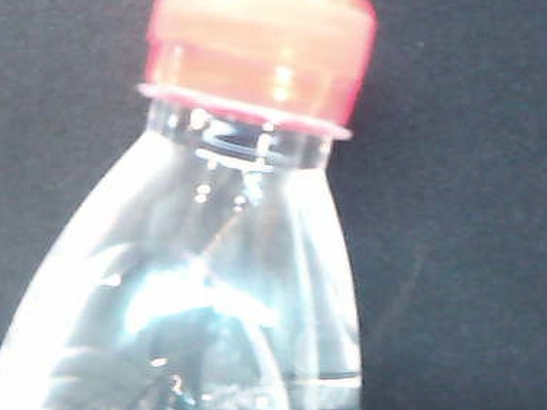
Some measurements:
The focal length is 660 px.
<question>Which is nearest the camera out of the surface at (7, 160) and the surface at (201, 118)?</question>
<answer>the surface at (201, 118)</answer>
<question>Quick check: how far is the surface at (55, 255) from the surface at (90, 99)?</question>
<answer>35 mm</answer>
<question>Depth of the surface at (90, 99) from the viewer?</question>
<answer>135 mm</answer>
<question>depth from camera for the surface at (55, 255)</question>
<answer>141 mm</answer>
<question>the depth at the surface at (497, 270)?</question>
<answer>123 mm</answer>
